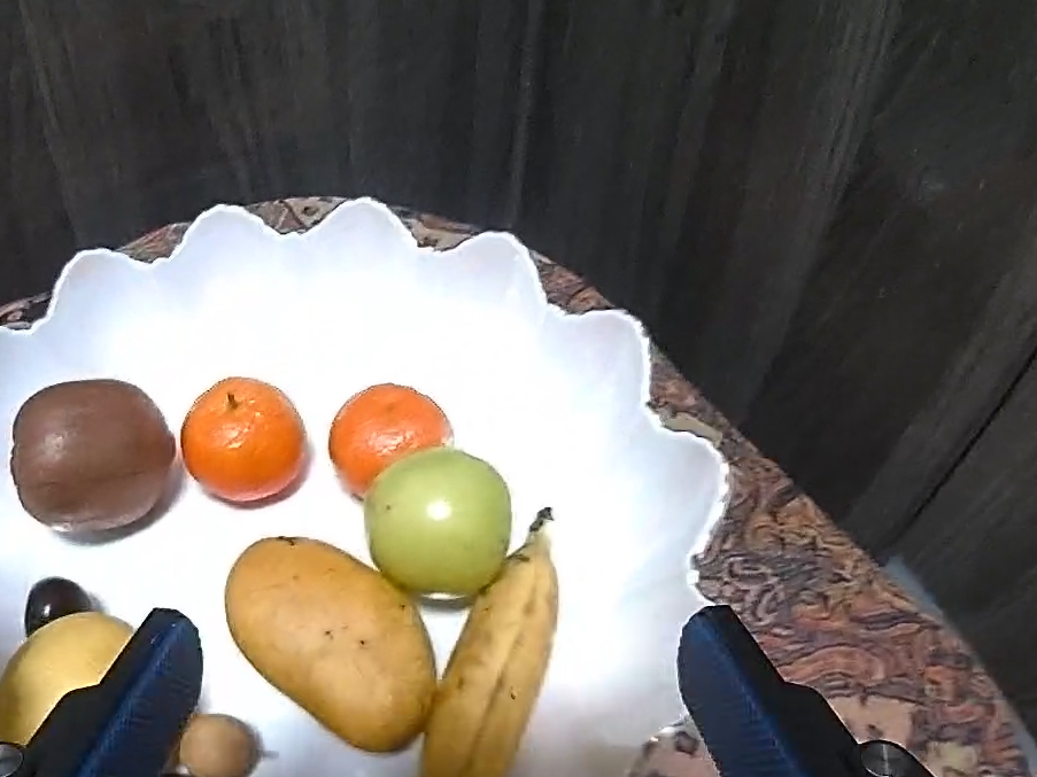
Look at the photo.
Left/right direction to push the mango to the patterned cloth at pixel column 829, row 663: right.
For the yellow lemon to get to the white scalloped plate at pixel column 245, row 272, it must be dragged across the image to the right.
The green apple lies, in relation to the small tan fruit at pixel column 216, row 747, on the right side of it in the image.
